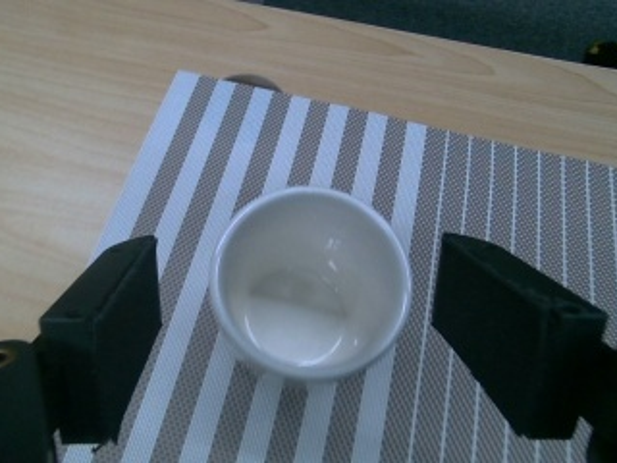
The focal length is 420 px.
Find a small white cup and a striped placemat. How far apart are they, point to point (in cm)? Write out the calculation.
Small white cup: at (311, 280), depth ≈ 18.5 cm
Striped placemat: at (481, 184), depth ≈ 22.6 cm
Difference across the image ≈ 10.8 cm
Depth difference = 22.6 − 18.5 = 4.1 cm
Straight-line distance = √(difference across the image² + depth difference²) = √(10.8² + 4.1²) = 11.6 cm
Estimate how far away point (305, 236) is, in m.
0.162
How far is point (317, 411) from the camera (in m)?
0.180
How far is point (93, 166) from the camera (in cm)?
22.6
